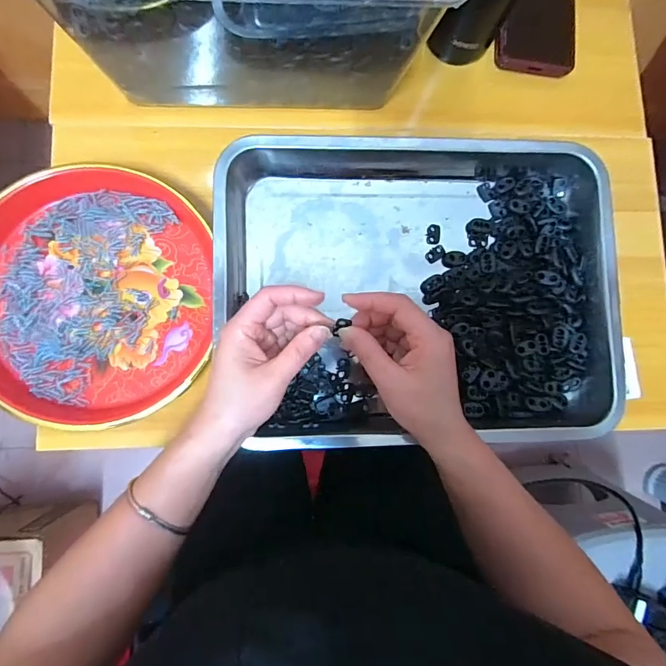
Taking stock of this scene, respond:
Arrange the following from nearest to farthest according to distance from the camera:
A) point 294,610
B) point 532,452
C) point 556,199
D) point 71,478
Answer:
point 556,199 < point 294,610 < point 71,478 < point 532,452

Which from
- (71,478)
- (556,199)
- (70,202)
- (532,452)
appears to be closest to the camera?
(70,202)

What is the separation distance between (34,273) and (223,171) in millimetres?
192

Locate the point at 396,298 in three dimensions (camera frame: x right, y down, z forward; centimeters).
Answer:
(4.6, -2.5, 29.8)

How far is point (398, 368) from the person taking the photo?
0.300 m

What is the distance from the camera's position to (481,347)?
375 millimetres

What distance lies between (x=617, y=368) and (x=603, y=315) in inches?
1.94

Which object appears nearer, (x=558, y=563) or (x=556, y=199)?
(x=558, y=563)

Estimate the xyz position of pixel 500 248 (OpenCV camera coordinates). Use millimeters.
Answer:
(161, -82, 400)

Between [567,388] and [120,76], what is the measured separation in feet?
1.625

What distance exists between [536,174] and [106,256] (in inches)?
16.51

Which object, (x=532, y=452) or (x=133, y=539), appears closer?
(x=133, y=539)

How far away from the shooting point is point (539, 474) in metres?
0.992

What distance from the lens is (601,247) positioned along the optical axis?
1.275 ft

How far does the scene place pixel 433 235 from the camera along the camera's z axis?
15.96 inches

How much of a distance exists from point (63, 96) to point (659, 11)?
3.020ft

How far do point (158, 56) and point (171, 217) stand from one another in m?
0.130

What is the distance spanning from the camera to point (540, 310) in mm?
380

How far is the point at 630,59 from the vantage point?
454 millimetres

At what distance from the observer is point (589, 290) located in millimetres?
393

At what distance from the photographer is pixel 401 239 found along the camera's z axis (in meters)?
0.401

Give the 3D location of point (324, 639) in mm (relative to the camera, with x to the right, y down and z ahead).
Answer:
(-10, 338, 460)

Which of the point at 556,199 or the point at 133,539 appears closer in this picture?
the point at 133,539
